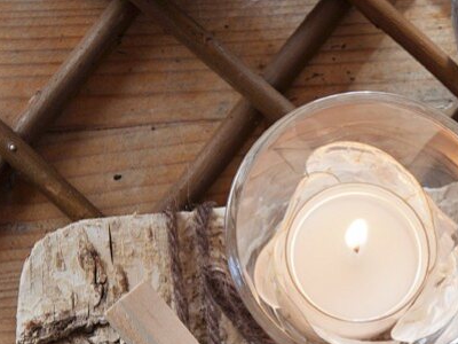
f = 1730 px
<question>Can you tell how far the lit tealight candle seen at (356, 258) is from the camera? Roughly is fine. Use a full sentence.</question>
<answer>The lit tealight candle seen at (356, 258) sits about 446 mm away.</answer>
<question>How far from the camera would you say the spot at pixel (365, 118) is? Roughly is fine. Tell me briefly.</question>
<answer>It's about 457 mm away.</answer>
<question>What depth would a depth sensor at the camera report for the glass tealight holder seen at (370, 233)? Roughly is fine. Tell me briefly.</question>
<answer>About 450 mm.</answer>
